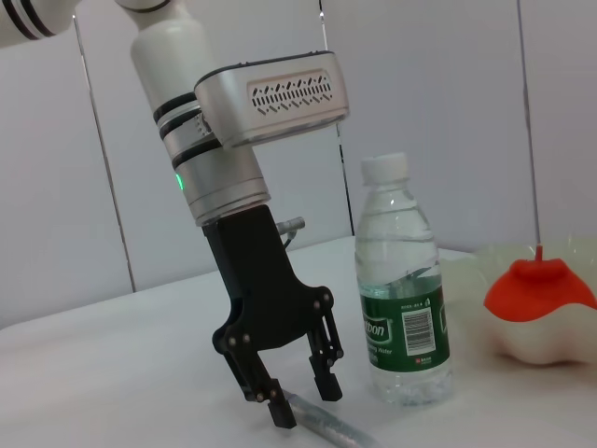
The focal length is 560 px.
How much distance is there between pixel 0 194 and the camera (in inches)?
30.82

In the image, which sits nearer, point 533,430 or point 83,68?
point 533,430

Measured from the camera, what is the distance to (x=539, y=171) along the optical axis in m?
0.686

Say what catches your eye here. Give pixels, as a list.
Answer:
- clear water bottle (404, 299)

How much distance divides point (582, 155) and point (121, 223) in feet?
2.080

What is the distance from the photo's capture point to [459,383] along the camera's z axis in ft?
1.394

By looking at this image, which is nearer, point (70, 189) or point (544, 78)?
point (544, 78)

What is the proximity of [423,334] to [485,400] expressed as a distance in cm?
6.5

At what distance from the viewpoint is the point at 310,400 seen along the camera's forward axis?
17.11 inches

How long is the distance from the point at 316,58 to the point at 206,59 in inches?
3.22

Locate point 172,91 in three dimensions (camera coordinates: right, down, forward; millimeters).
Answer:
(-85, -86, 362)

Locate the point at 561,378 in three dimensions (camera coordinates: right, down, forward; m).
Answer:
(0.184, 0.110, 0.409)

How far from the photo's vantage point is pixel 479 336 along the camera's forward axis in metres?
0.449

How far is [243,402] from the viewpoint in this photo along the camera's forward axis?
446 millimetres

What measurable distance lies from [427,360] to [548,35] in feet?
1.414

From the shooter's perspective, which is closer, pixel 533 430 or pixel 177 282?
pixel 533 430

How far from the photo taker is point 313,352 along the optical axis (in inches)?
15.96

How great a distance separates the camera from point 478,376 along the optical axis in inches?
16.93
